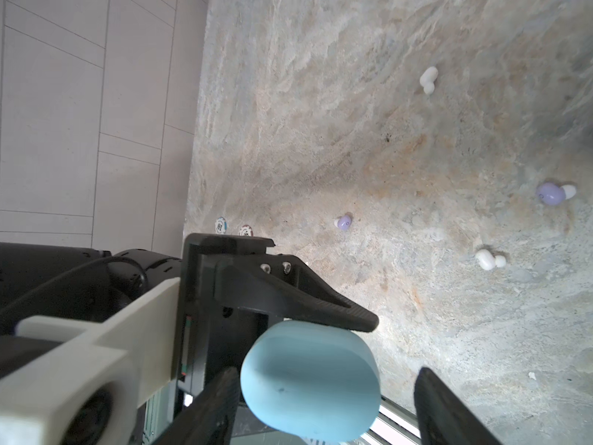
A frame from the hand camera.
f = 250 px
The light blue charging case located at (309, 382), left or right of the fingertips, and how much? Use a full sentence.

The horizontal offset in the image from the tool tip to the light blue charging case located at (309, 382) is 0.004 m left.

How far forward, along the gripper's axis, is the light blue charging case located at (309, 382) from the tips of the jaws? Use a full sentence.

Counting only the direction the gripper points, the light blue charging case located at (309, 382) is ahead of the jaw tips by 0.007 m.

